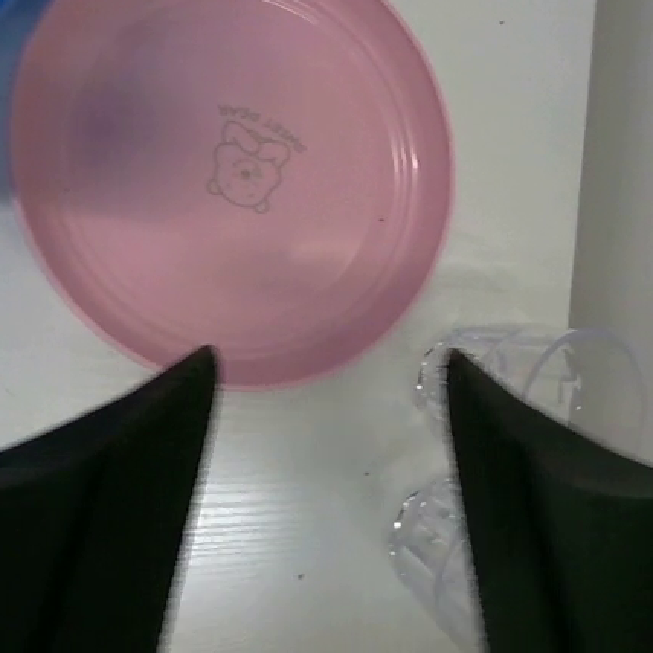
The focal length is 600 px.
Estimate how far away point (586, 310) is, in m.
0.390
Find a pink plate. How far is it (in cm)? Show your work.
Location: (232, 135)
Opposite edges: (14, 173), (449, 139)
Apparent size = sqrt((449 - 14)^2 + (173 - 139)^2) = 436 px
Real size ≈ 19.4 cm
Distance = focal length * real size / apparent size = 600 * 19.4 / 436 = 26.7 cm
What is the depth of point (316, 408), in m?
0.302
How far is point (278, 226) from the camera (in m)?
0.286
